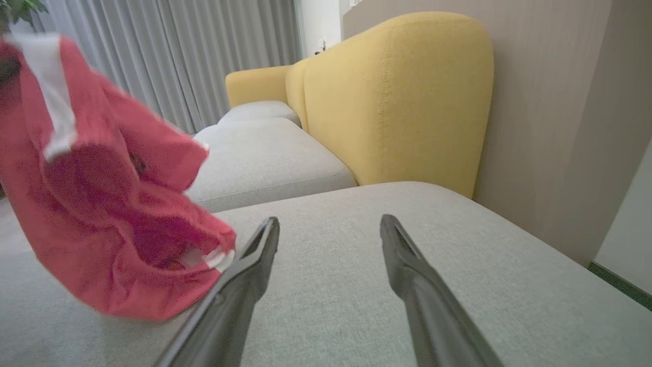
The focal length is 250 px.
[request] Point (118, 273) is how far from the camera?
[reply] The depth is 20.9 cm.
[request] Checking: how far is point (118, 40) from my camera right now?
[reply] It's 278.1 cm away.
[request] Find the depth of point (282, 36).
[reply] Looks like 314.8 cm.
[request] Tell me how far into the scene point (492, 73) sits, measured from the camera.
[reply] Close to 55.2 cm.
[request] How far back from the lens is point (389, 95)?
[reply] That's 54.2 cm.
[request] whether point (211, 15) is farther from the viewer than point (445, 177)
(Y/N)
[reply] Y
